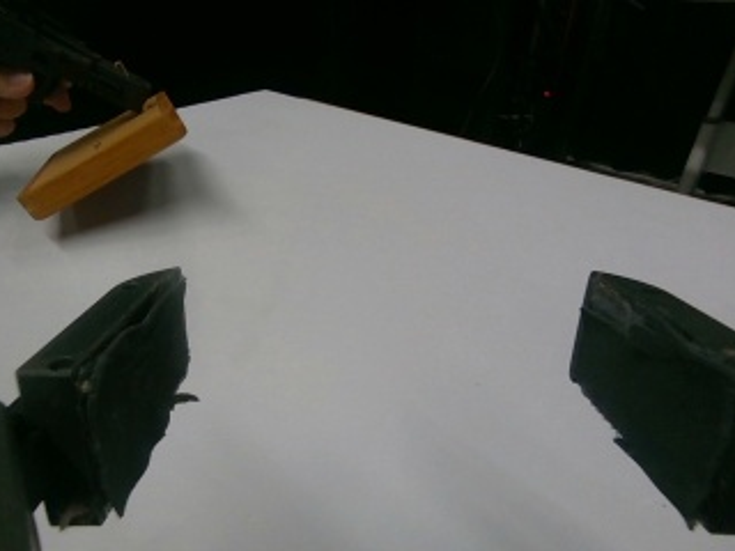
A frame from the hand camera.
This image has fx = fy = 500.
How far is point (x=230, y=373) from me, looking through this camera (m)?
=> Approx. 0.241 metres.
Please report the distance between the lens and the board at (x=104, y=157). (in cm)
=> Approx. 33.1 centimetres.
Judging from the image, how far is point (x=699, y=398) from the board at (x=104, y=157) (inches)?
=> Approx. 14.1 inches.
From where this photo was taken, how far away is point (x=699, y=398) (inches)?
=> Approx. 2.7 inches.
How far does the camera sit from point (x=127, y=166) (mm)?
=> Approx. 337 millimetres.
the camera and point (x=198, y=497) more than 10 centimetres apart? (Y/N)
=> Y.
